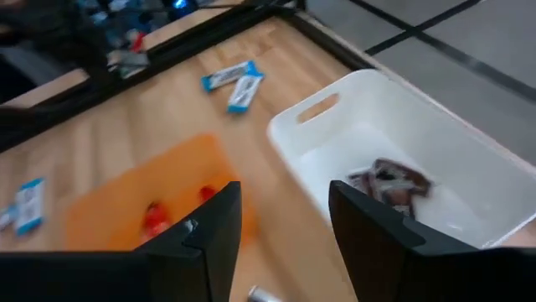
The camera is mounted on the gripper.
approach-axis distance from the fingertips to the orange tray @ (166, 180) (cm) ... 20.3
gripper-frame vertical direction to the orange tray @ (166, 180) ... down
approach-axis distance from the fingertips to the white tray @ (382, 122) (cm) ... 21.8
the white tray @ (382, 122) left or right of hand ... right
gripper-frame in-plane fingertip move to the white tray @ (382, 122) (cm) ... 12.6 to the right, then 2.9 down
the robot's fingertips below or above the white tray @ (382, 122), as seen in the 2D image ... below
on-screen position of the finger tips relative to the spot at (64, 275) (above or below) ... above
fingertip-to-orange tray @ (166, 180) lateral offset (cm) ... 13.5 to the left
